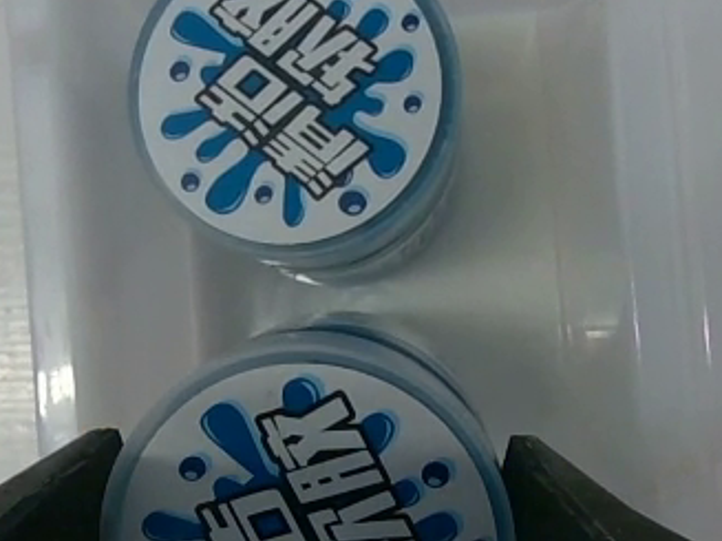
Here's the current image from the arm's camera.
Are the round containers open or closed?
Both look closed, with their printed tops in place.

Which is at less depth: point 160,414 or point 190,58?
point 160,414

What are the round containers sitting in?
They are sitting in a whitish plastic tray.

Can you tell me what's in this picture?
Two round containers with blue splash designs and bold lettering on their tops sit in a whitish plastic tray, with dark gripper fingers on either side of the nearer one.

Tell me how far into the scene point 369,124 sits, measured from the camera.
16.4 centimeters

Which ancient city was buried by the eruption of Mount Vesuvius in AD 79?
Pompeii

